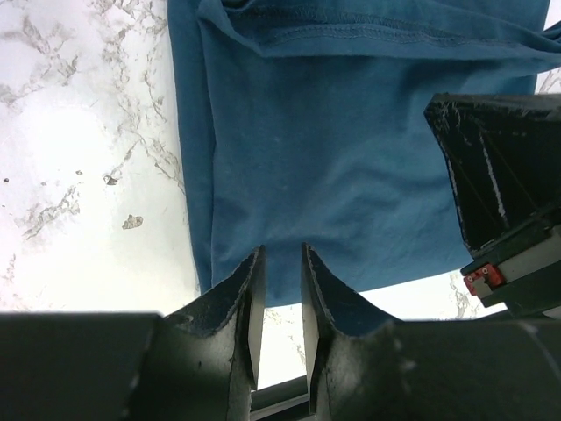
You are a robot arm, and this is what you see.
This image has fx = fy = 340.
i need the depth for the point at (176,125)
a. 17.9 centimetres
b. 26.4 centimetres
a. 17.9 centimetres
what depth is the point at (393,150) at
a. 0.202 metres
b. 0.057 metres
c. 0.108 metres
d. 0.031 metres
a. 0.202 metres
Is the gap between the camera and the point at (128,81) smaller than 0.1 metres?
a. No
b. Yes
a. No
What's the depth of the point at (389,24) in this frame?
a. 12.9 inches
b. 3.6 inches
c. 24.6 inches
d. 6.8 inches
d. 6.8 inches
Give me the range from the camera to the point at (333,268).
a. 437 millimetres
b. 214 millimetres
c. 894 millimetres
b. 214 millimetres
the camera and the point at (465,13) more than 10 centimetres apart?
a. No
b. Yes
b. Yes
